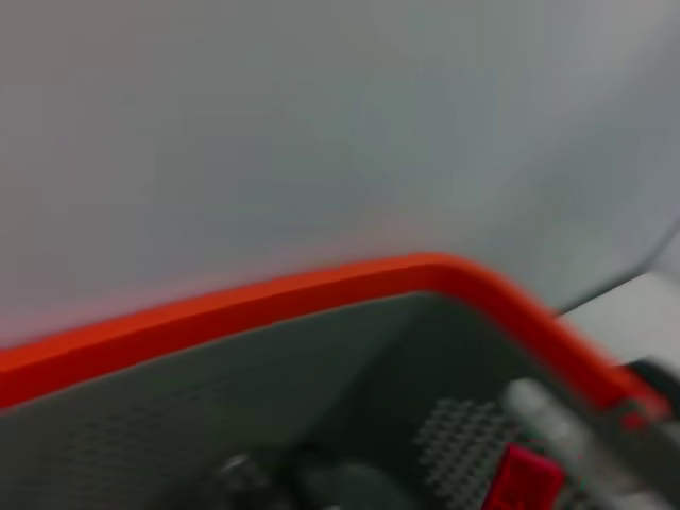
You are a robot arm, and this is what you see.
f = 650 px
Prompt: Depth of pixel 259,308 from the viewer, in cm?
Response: 29.5 centimetres.

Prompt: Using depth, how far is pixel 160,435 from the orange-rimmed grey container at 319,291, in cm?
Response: 10.2 centimetres.

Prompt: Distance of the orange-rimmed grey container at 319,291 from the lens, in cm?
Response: 31.3 centimetres.

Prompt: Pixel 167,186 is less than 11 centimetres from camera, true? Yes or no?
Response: No.

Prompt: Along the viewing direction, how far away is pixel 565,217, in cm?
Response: 48.7 centimetres.

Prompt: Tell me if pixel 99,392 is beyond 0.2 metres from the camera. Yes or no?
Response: Yes.

